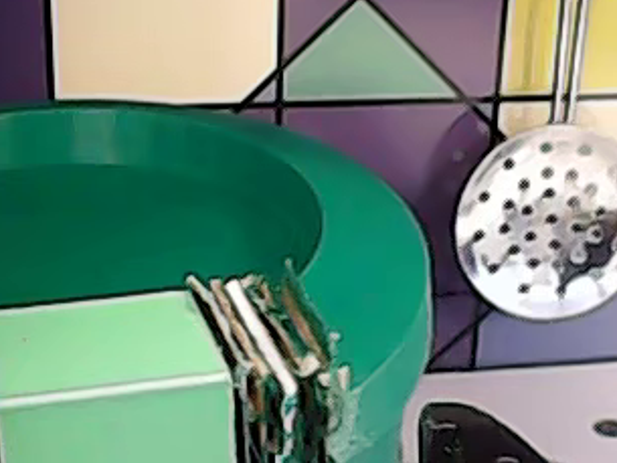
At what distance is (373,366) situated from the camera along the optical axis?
0.15 meters

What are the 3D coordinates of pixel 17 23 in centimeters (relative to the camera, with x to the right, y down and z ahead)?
(-6.4, -4.6, 28.8)

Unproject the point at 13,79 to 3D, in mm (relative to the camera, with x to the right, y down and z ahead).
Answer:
(-66, -34, 293)

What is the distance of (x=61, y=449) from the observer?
0.331 ft

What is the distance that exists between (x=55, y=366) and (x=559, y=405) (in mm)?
257

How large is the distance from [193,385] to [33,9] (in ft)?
0.66

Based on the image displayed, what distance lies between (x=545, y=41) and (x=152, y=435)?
23.0 centimetres

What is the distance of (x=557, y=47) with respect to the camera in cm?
31.1

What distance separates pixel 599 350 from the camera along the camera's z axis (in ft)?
1.19

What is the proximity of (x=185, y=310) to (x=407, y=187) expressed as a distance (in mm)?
214

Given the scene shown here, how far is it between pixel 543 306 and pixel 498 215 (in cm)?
2.7

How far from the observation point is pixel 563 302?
1.041ft

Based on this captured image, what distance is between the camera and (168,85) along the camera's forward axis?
0.987 feet

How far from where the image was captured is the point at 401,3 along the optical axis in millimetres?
302

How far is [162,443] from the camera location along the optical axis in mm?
103

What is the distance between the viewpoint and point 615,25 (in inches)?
12.47

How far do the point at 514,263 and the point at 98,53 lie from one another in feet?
0.35

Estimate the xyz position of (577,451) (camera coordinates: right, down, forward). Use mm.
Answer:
(66, 54, 326)
